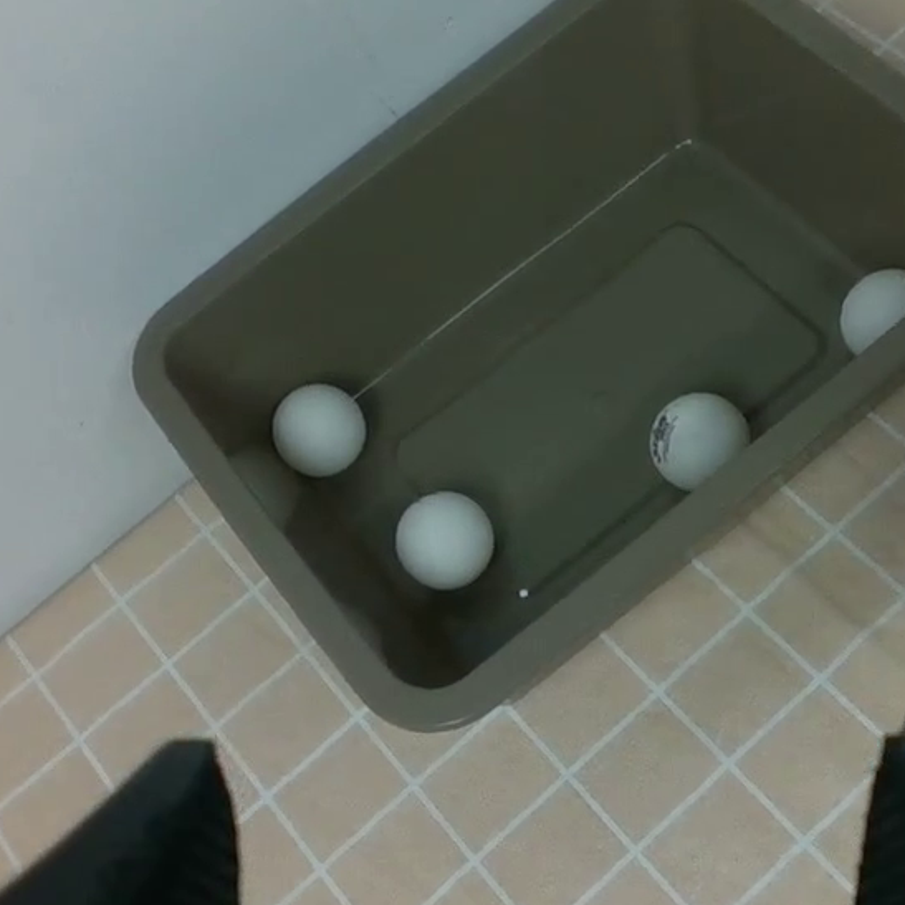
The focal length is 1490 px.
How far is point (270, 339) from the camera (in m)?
0.630
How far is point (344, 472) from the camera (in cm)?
65.7
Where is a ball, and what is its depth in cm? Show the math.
Pixel: (444, 530)
Endpoints: (410, 505), (479, 574)
Span in the image = √((479 − 410)² + (574 − 505)²) = 98 px
Actual span ≈ 3.9 cm
Distance from the camera = focal length × actual span / span in the image = 1490 × 3.9 / 98 = 59.3 cm
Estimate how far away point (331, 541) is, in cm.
61.3
